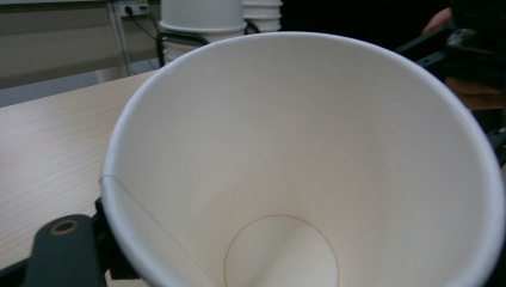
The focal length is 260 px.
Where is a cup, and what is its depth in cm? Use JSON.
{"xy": [298, 166], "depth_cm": 14.2}
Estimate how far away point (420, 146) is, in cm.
8.1
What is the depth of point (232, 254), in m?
0.16
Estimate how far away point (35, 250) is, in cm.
5.5
